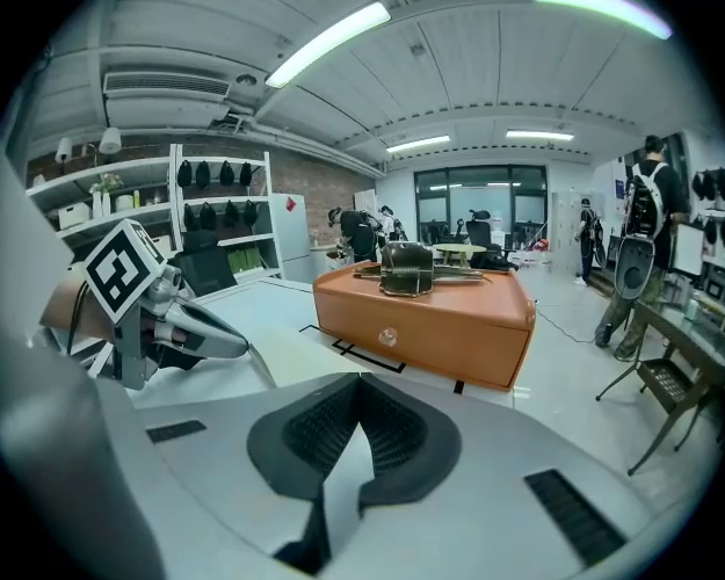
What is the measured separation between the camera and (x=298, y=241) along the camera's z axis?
89.02 inches

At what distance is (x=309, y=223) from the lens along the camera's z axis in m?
3.10

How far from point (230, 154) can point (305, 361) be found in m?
3.03

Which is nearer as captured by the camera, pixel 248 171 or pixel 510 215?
pixel 248 171

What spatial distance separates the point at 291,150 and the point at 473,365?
146.87 inches

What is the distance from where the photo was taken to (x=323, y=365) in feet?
0.51

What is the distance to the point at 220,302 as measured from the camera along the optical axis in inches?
16.98

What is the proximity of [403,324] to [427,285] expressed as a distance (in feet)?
0.16

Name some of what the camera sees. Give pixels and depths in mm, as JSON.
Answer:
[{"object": "orange box", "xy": [427, 317], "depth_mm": 150}]

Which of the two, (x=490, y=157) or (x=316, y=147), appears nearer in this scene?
(x=316, y=147)

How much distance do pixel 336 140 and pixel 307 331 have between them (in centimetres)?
420.3

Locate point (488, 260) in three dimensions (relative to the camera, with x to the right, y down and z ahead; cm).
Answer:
(159.0, -36.8, 190.4)

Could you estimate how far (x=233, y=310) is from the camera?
365 mm

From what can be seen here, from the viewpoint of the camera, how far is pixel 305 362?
0.522 ft

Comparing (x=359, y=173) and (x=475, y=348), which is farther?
(x=359, y=173)

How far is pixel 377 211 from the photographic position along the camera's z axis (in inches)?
156.79

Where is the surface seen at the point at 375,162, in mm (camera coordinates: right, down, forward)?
(358, -3593, 4290)

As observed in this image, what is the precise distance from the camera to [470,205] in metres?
3.90
